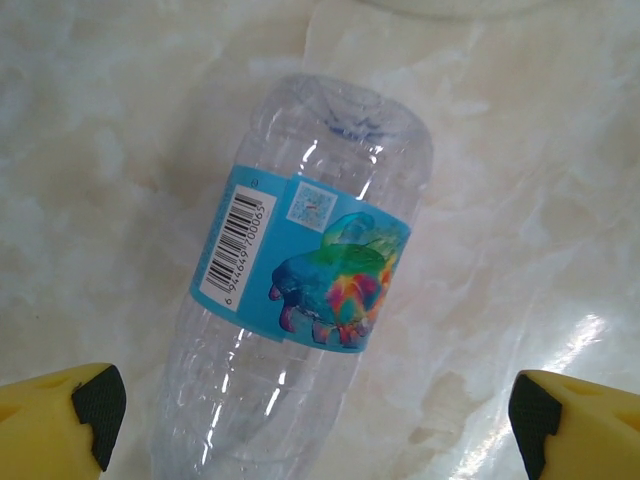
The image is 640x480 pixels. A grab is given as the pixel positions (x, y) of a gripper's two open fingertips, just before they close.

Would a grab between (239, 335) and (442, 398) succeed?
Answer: No

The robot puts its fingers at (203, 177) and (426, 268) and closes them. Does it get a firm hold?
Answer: Yes

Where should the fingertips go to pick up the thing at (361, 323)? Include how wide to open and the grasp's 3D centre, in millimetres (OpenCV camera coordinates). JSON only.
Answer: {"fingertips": [[279, 346], [341, 113]], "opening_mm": 90, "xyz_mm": [-1, -5, 147]}

